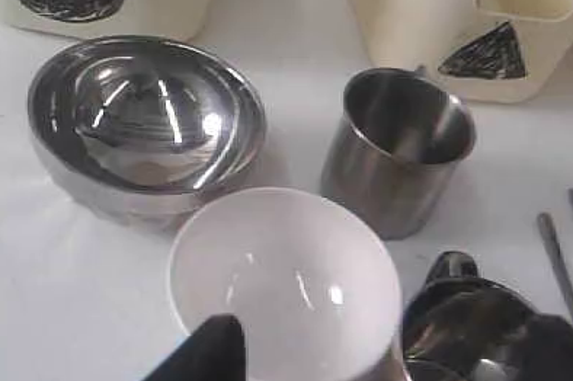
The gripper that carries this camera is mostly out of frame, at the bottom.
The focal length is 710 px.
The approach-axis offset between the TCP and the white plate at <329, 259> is 238 millimeters.
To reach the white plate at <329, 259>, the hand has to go left.
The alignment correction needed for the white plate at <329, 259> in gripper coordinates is 27 millimeters to the left and 102 millimeters down.
